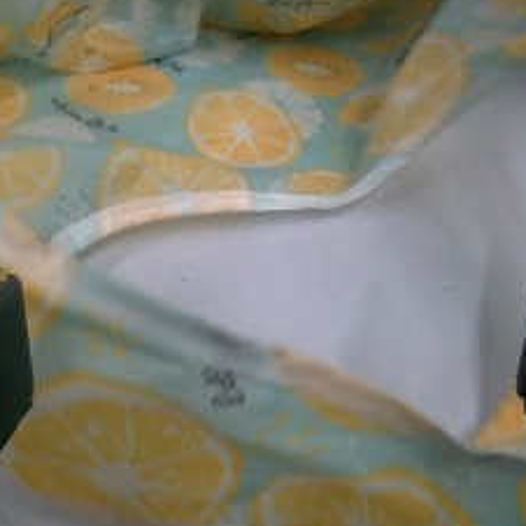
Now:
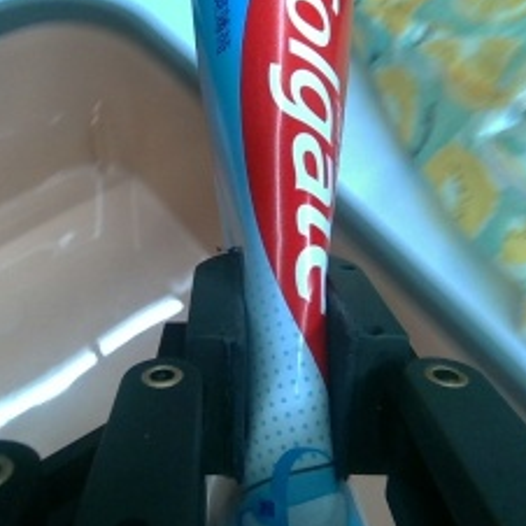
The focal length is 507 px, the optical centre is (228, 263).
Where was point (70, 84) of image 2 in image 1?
out of view
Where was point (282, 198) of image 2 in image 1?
out of view
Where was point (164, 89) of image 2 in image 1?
out of view
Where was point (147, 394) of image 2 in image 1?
on the gripper
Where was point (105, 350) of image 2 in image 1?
out of view
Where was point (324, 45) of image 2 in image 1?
out of view
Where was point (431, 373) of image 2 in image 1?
on the gripper
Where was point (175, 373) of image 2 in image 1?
on the gripper
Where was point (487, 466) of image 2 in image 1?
on the gripper
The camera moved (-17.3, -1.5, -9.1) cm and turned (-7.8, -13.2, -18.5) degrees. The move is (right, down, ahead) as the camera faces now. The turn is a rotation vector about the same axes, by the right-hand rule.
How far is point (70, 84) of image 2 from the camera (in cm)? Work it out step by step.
In image 1: out of view, so can't triangulate
Depth: about 21.1 cm
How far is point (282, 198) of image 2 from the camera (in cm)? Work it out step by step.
In image 1: out of view, so can't triangulate
Depth: about 8.8 cm
